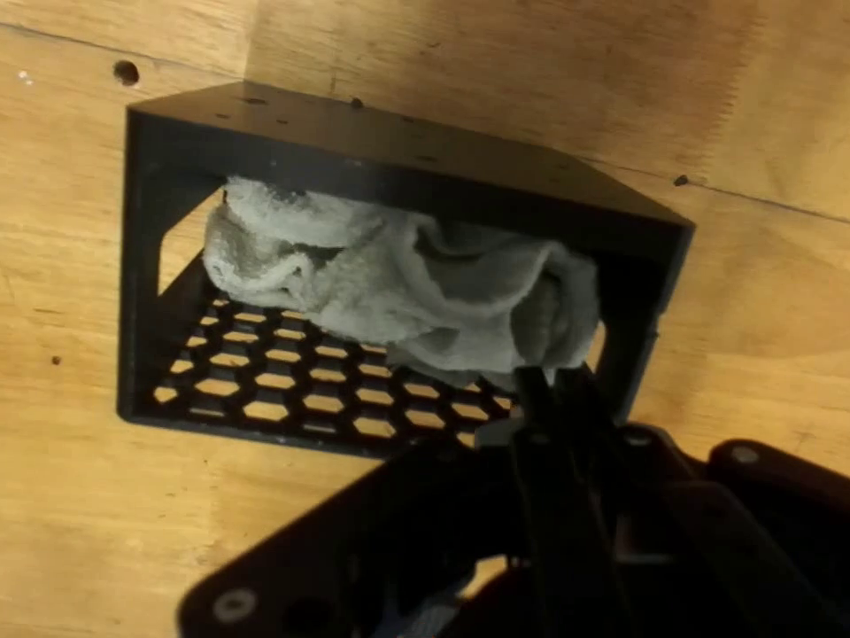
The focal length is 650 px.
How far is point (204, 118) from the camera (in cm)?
15.0
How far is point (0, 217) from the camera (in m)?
0.275
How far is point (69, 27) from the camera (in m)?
0.250
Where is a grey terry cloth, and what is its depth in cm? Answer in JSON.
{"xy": [461, 293], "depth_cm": 18.2}
